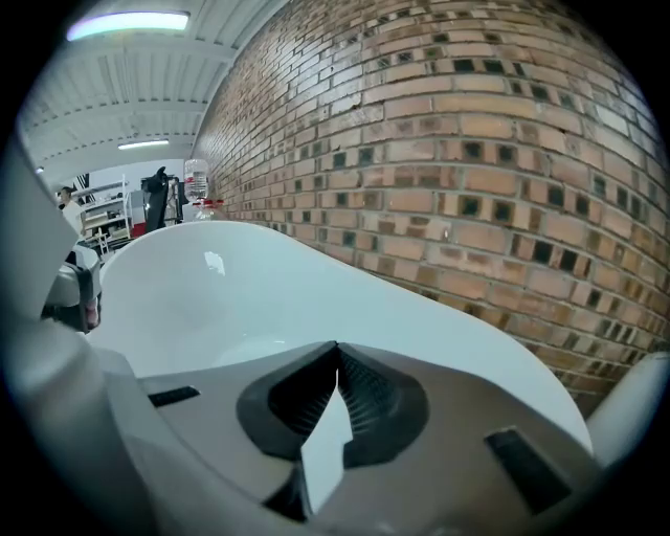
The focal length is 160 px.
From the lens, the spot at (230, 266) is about 64.3 centimetres away.
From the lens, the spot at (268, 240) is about 66.3 centimetres away.
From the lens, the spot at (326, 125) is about 40.4 centimetres away.
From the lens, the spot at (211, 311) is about 58.4 centimetres away.
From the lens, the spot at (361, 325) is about 42.7 centimetres away.
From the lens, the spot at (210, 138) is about 128.3 centimetres away.
